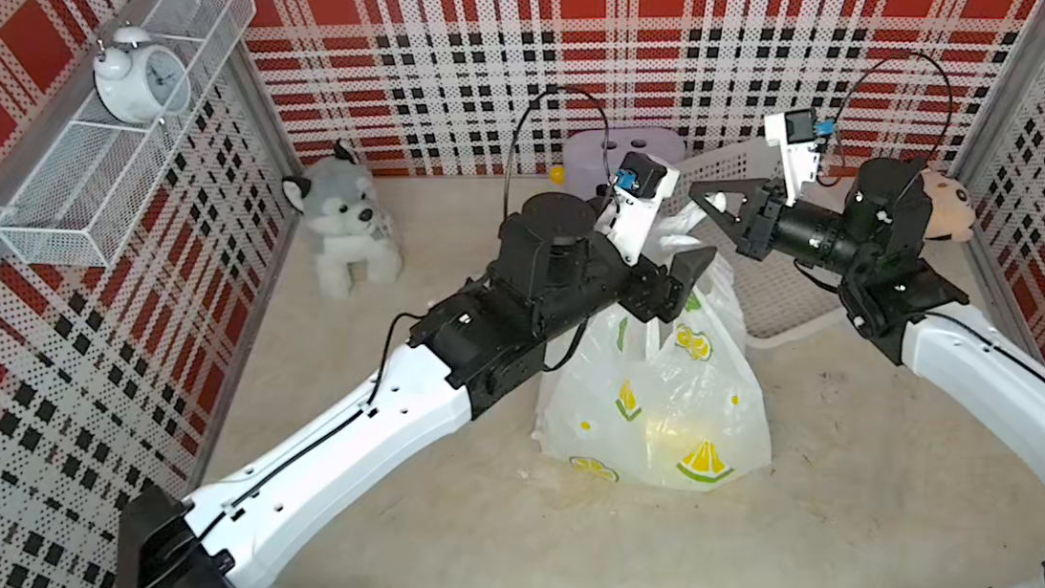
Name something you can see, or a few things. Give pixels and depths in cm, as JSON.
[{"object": "white wire mesh shelf", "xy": [204, 16], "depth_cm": 91.9}, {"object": "grey husky plush toy", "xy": [356, 237], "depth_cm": 100.9}]
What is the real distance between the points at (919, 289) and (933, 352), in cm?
6.6
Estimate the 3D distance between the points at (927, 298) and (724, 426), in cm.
31.4
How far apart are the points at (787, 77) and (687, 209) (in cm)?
50.3
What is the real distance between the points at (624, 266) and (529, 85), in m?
0.616
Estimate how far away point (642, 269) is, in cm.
60.8
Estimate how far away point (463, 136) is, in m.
1.224
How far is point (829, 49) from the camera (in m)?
1.095
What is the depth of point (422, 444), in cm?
49.2
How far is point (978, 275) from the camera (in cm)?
113.8
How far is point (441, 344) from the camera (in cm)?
52.0
